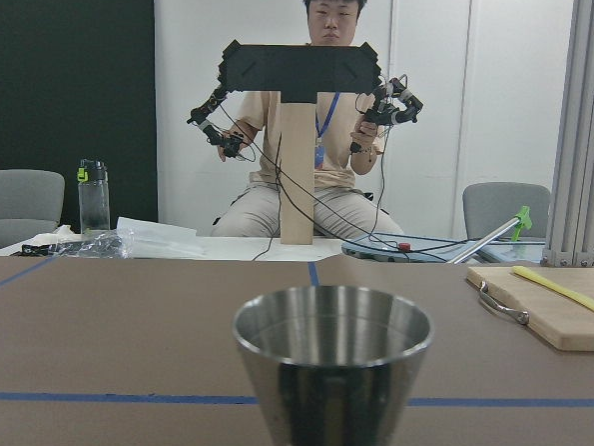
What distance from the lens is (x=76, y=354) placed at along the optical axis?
15.59 inches

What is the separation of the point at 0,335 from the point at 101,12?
7.571ft

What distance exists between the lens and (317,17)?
1.614m

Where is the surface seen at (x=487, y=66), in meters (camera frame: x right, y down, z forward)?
(1.045, -0.857, 2.567)

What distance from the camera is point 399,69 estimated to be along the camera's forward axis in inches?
100.08

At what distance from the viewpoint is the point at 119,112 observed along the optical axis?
2.389 m

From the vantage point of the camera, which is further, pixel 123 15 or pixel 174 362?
pixel 123 15

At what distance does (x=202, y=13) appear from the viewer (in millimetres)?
2431

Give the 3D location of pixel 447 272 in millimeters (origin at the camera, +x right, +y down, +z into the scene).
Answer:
(221, 73, 684)

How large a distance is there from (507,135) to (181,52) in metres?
1.854

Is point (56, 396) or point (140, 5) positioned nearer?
point (56, 396)

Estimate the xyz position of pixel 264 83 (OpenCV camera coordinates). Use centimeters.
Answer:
(-9.0, -37.9, 126.7)

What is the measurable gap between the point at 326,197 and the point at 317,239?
330 mm

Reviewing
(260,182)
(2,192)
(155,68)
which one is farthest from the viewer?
(155,68)

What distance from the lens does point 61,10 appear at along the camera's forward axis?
2.290 meters

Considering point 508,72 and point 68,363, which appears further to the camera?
point 508,72

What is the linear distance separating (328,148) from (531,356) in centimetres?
141.3

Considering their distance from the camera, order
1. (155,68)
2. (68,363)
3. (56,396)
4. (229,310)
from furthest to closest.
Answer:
(155,68)
(229,310)
(68,363)
(56,396)

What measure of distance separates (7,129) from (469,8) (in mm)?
2503

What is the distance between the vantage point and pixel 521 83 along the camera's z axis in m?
2.597

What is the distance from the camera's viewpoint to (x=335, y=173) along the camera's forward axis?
1.747m

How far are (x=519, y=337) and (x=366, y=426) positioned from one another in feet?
0.984

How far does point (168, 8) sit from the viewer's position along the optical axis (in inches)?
95.01
